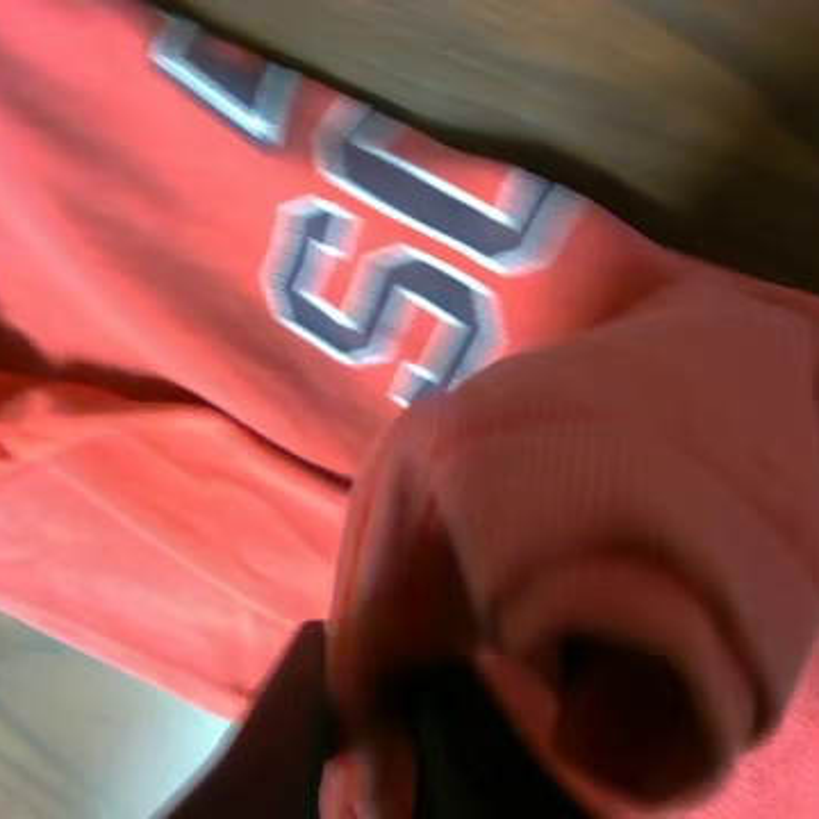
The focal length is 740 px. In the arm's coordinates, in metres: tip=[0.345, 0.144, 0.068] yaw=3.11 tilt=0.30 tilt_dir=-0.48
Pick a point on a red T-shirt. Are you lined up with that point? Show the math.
Red T-shirt: pixel (60, 365)
Where the gripper would land: (463, 459)
Offset right in the picture ≈ -0.099 m
Offset up in the picture ≈ 0.017 m
Picture right, in the arm's axes = (cos(yaw), sin(yaw)) = (cos(3.11), sin(3.11)) = (-1.000, 0.032)
Picture up, in the arm's axes = (-sin(yaw), cos(yaw)) = (-0.032, -1.000)
Move = offset right · picture right + offset up · picture up = -0.099 · (-1.000, 0.032) + 0.017 · (-0.032, -1.000) = (0.098, -0.020) m
Goal = tip + move = (0.345, 0.144) + (0.098, -0.020) = (0.443, 0.124) m
Length of the move = √(0.098² + (-0.020)²) = 0.100 m
Lined up (within 0.02 m)? 0.100 ≥ 0.02, so no
